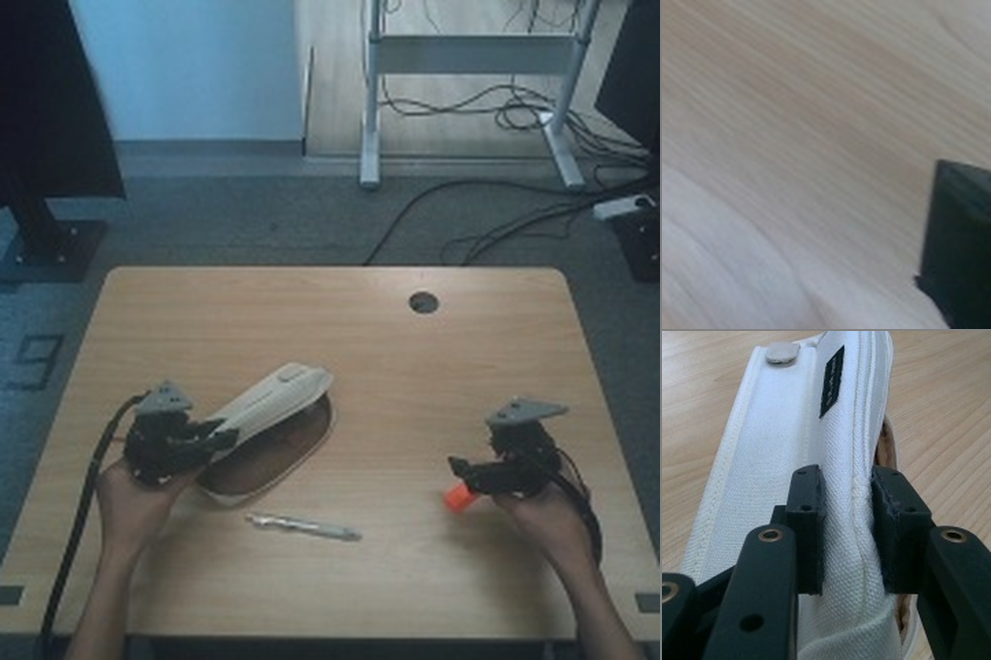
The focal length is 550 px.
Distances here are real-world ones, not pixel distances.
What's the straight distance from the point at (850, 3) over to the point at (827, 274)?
0.095 metres

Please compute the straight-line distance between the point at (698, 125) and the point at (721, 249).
0.039 metres

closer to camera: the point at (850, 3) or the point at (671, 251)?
the point at (671, 251)

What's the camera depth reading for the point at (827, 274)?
0.150 metres

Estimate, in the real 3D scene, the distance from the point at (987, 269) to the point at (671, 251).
0.083 metres

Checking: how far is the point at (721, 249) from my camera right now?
0.146 metres

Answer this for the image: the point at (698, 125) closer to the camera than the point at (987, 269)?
nope

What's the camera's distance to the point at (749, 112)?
0.167 metres

